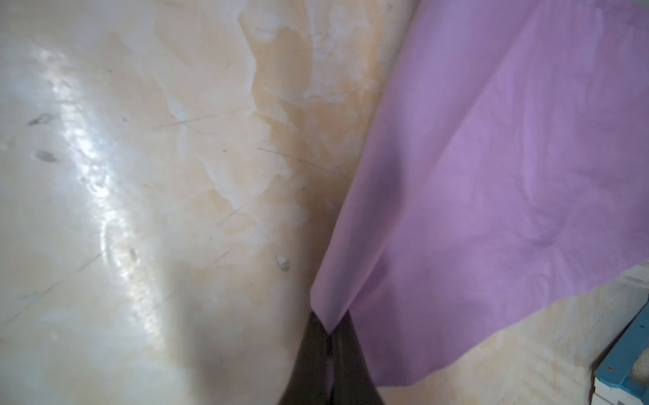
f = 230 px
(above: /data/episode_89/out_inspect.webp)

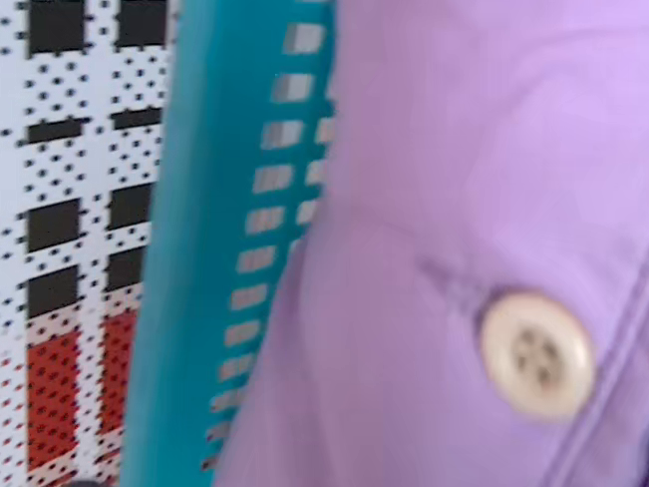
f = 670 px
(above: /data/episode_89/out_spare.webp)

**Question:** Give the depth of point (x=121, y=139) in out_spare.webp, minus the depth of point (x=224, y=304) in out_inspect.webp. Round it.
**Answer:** 20 cm

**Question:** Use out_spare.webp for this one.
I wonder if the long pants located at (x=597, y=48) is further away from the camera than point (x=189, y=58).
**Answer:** No

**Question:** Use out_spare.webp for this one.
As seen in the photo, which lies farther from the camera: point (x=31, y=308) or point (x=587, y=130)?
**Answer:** Point (x=31, y=308)

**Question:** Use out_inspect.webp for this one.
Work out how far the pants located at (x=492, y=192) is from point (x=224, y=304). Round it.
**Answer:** 18 cm

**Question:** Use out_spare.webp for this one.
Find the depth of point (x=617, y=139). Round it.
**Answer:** 8 cm

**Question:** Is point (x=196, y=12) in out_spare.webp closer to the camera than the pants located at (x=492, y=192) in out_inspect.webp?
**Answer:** Yes

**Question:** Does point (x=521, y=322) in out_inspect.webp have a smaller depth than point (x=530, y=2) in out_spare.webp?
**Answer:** No

